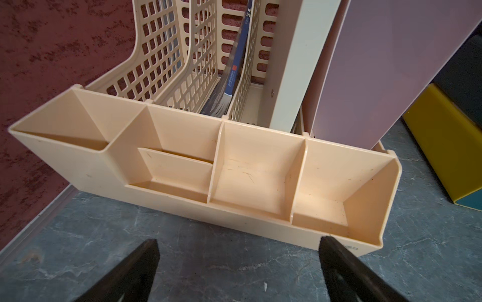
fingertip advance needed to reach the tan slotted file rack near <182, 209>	0.068m.
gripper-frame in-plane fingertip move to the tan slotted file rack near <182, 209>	0.059m left / 0.043m down.
